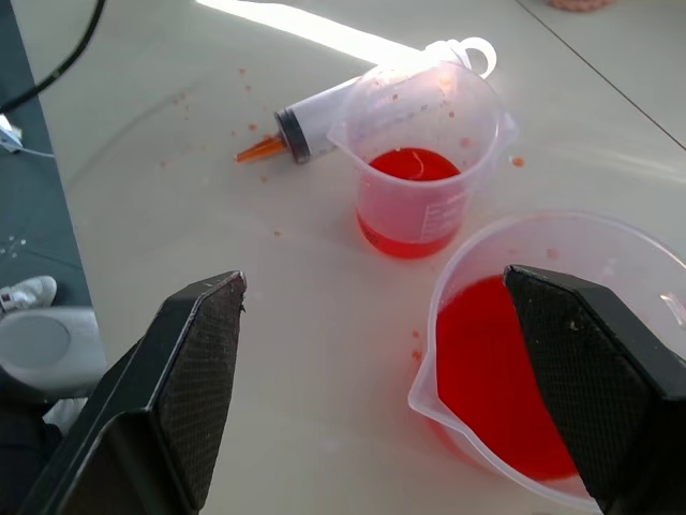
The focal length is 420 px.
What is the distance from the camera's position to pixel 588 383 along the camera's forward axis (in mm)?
69

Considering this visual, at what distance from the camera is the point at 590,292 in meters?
0.074

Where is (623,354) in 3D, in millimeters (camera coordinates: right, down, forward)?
(43, 15, 63)

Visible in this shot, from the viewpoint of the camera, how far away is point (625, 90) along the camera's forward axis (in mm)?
310

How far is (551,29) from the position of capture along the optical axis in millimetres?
340

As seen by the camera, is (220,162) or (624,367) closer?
(624,367)

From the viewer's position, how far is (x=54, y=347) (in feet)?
1.310

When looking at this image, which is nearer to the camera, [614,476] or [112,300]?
[614,476]

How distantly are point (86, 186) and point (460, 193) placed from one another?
0.845 feet

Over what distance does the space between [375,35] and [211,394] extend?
0.345 meters

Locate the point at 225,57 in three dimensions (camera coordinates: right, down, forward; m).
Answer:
(-0.092, -0.164, 0.344)

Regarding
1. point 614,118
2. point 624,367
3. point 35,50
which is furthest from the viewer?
point 35,50

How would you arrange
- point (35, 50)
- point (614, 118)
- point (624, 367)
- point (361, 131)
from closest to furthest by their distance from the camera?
point (624, 367) < point (361, 131) < point (614, 118) < point (35, 50)

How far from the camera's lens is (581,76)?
318 mm

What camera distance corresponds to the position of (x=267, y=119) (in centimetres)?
31.4

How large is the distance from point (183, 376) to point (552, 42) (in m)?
0.383

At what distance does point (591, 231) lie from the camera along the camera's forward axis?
16.5cm

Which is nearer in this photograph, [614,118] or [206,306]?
[206,306]

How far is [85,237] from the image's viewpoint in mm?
281

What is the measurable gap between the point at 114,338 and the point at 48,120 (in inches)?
7.74

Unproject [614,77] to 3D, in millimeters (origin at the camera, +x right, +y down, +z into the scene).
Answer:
(209, -135, 316)

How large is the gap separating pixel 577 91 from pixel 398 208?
0.651ft

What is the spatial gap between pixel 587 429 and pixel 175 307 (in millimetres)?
73
